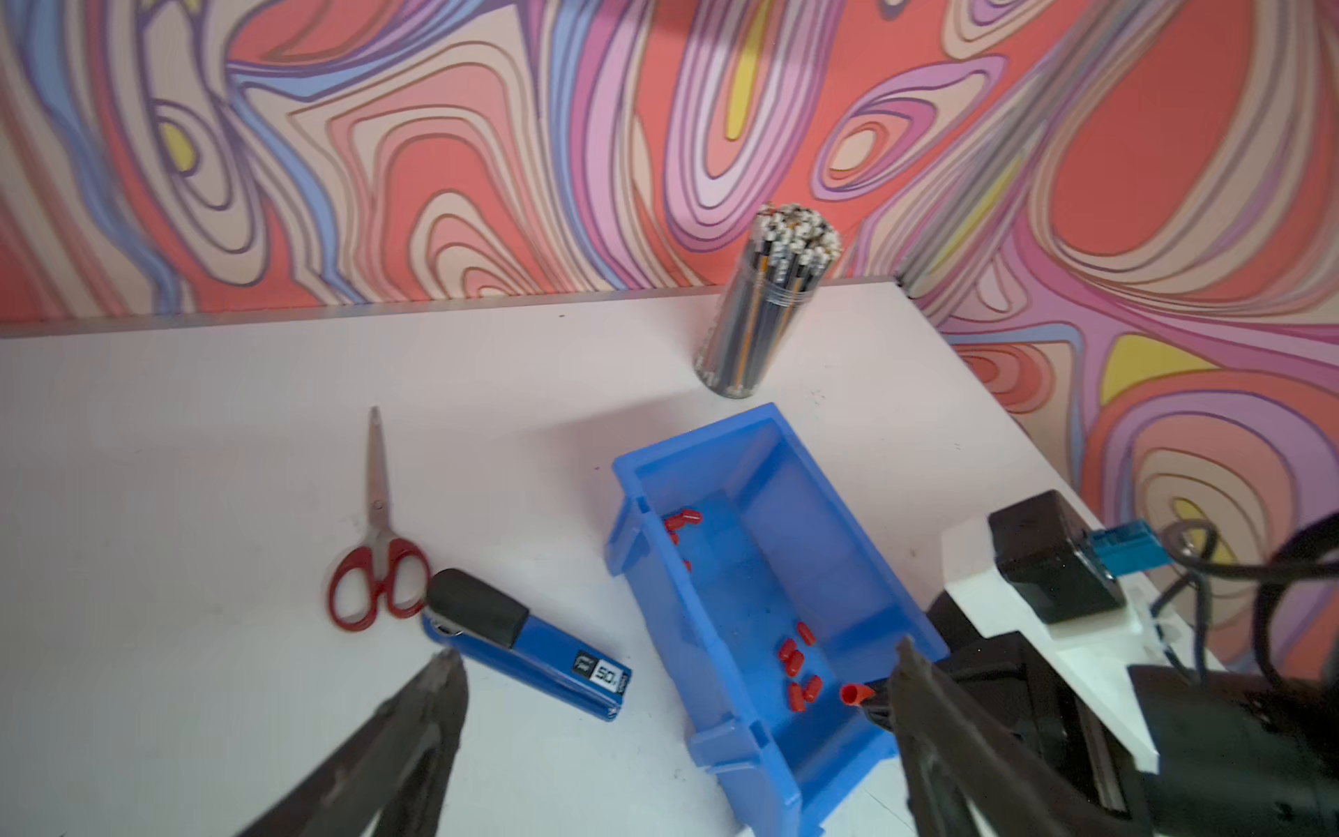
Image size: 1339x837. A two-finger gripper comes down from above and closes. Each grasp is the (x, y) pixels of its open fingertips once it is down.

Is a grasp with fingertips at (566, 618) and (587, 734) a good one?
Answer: Yes

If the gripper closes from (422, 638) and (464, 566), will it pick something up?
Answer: No

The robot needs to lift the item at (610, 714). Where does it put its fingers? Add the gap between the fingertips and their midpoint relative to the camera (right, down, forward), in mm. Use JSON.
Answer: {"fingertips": [[508, 681], [544, 608]], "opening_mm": 47, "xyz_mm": [-98, 147, 316]}

